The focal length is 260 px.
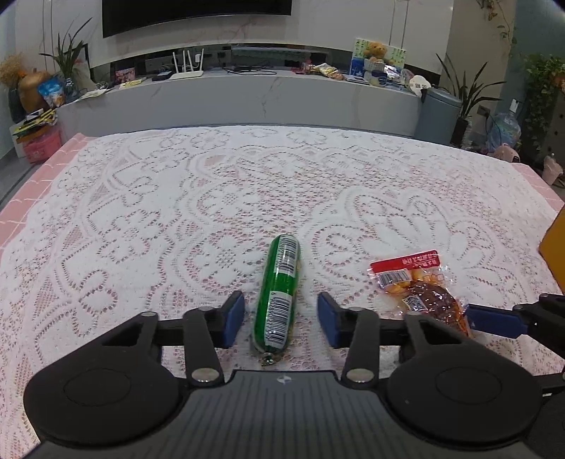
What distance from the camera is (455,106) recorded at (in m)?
1.140

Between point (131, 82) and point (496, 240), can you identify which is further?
point (131, 82)

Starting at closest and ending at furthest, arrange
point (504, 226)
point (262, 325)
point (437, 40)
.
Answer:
point (262, 325)
point (504, 226)
point (437, 40)

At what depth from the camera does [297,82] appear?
4.206ft

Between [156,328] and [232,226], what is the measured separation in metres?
0.137

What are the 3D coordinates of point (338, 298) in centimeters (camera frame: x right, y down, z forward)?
(3.7, 4.1, 17.0)

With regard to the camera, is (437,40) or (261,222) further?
(437,40)

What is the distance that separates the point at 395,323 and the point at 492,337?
134 mm

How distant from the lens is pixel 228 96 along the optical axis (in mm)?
1303

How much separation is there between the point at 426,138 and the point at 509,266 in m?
1.497

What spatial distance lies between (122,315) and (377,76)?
1697 millimetres

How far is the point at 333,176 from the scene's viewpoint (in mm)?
285

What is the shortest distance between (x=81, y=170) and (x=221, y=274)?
0.286m

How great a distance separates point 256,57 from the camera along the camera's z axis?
1.398 meters

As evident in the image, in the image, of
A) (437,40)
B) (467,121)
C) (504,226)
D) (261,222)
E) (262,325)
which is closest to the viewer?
(262,325)

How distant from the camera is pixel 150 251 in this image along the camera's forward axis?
0.188 metres

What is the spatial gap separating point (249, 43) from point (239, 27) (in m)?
0.128

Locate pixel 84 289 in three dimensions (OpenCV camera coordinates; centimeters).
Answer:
(-15.1, 4.0, 15.4)

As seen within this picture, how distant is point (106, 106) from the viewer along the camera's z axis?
3.929 ft

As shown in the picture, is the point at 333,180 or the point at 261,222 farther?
the point at 333,180

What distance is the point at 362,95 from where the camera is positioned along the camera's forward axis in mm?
1338

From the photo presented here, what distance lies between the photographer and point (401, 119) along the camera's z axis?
1.433 m

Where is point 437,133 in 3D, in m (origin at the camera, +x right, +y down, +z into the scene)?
(0.931, -0.626, 1.318)
